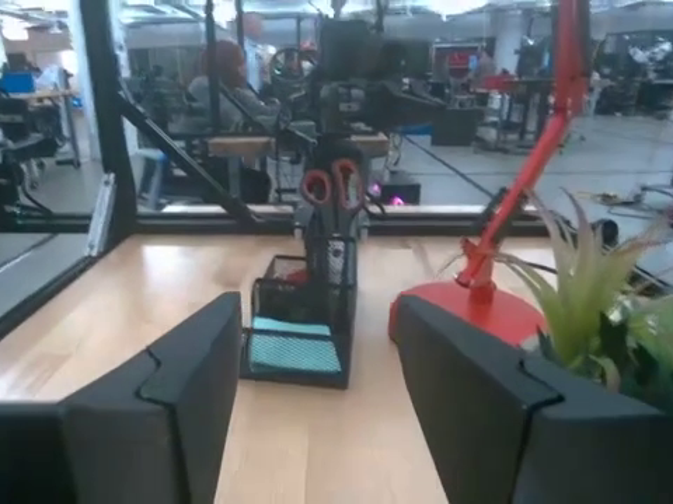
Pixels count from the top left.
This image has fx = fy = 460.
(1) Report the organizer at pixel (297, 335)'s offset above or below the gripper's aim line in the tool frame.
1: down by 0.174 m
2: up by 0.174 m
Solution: 1
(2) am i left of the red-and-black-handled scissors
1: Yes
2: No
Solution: 1
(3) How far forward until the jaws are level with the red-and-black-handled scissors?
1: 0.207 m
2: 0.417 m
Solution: 2
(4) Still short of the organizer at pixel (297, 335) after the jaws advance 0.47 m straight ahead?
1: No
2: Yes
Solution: 1
